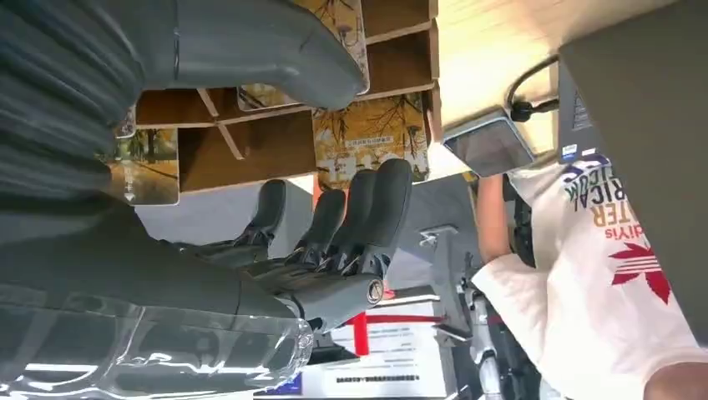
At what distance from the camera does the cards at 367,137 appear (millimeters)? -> 184 mm
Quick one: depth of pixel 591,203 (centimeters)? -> 75.0 cm
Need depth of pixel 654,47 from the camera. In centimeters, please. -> 25.9 cm
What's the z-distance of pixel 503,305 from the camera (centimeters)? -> 80.0 cm
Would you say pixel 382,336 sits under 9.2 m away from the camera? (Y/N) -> Y
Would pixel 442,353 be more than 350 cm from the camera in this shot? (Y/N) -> Y
